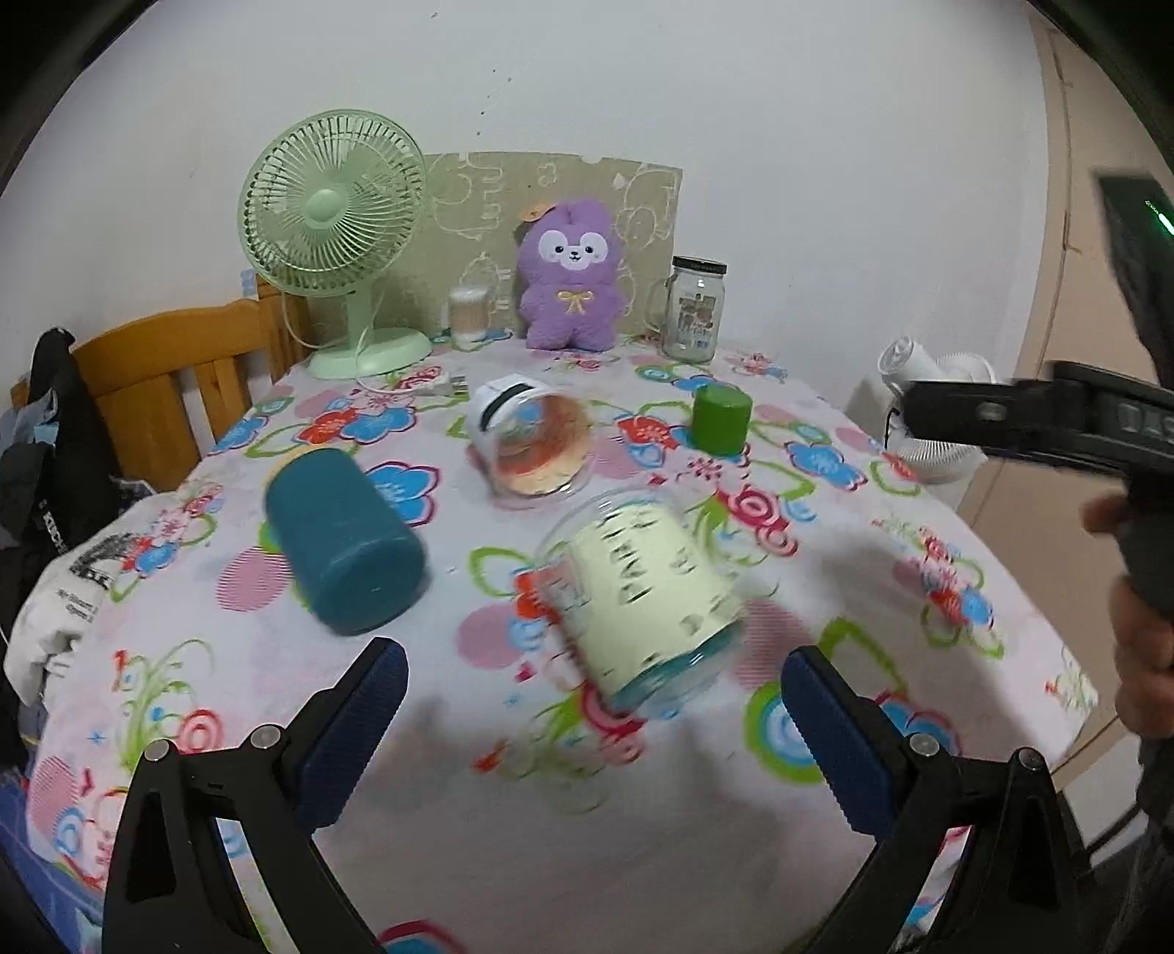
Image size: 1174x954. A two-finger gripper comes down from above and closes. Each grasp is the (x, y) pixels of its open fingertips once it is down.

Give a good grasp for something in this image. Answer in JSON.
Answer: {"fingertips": [[270, 575], [403, 508]]}

